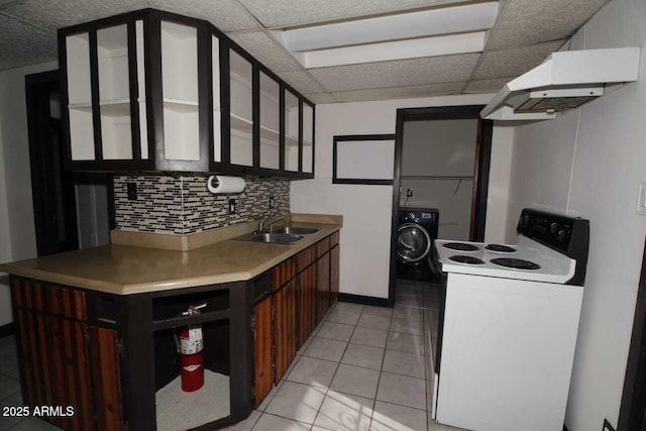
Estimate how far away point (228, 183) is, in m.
1.942
